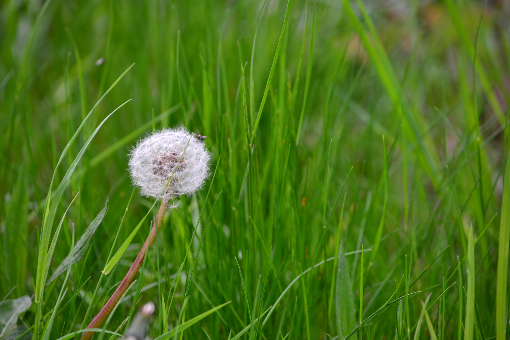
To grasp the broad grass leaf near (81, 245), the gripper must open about 0.6 centimetres.
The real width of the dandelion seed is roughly 4.6 centimetres.
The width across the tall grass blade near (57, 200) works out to 0.5 centimetres.
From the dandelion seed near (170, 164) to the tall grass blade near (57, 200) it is 6.0 centimetres.
